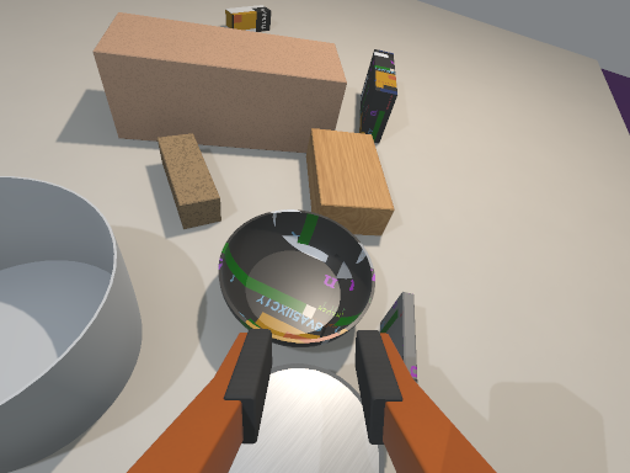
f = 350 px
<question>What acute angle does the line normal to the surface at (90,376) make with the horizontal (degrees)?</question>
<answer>2 degrees</answer>
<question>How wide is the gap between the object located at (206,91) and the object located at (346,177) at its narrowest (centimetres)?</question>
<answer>0.5 centimeters</answer>
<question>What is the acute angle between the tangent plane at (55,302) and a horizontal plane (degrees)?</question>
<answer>0 degrees</answer>
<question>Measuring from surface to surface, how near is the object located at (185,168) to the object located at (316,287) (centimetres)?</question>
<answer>3.7 centimeters</answer>
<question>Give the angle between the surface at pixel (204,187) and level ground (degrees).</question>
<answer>0 degrees</answer>
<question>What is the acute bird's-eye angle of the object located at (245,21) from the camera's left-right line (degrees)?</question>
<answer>42 degrees</answer>
